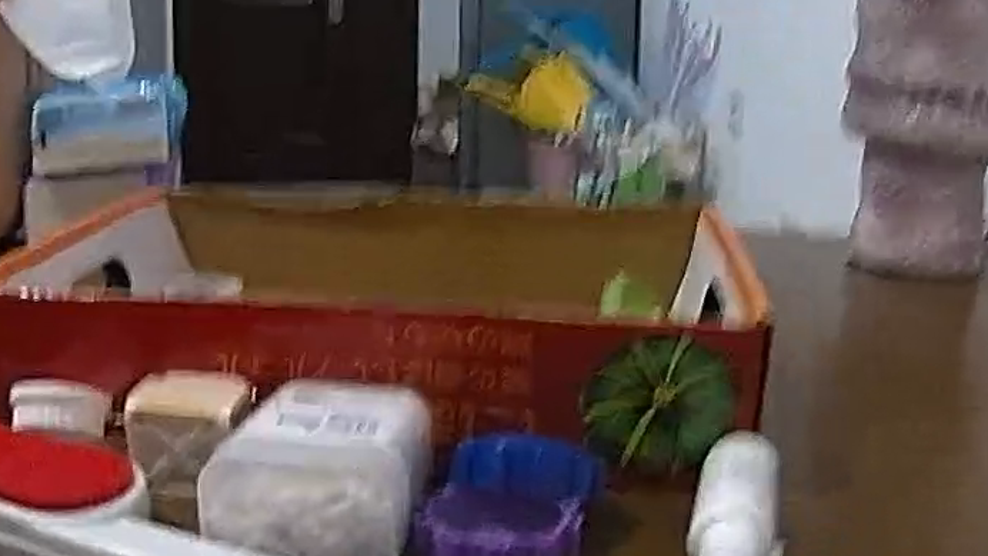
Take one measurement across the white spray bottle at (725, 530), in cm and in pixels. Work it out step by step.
Actual span ≈ 2.9 cm
Opposite edges: (687, 531), (778, 530)
Span in the image = √((778 - 687)² + (531 - 530)²) = 91 px
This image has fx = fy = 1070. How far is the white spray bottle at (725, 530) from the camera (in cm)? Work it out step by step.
Distance from the camera = focal length · actual span / span in the image = 1070 · 2.9 / 91 = 34.1 cm
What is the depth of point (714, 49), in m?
2.26
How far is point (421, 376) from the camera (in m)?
0.39
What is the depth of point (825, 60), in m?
1.55
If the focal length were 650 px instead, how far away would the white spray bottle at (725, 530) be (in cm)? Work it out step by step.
Distance from the camera = focal length · actual span / span in the image = 650 · 2.9 / 91 = 20.7 cm
